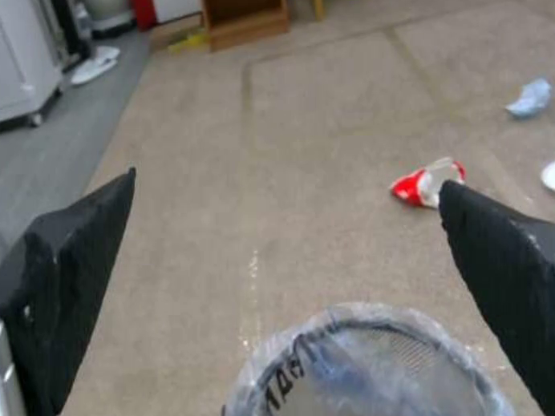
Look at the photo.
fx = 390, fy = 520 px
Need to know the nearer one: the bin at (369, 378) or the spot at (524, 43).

bin at (369, 378)

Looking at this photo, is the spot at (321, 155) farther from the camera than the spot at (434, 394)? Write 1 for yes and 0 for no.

1

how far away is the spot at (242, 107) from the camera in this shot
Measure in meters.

1.46

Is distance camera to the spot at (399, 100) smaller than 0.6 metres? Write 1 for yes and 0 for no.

0

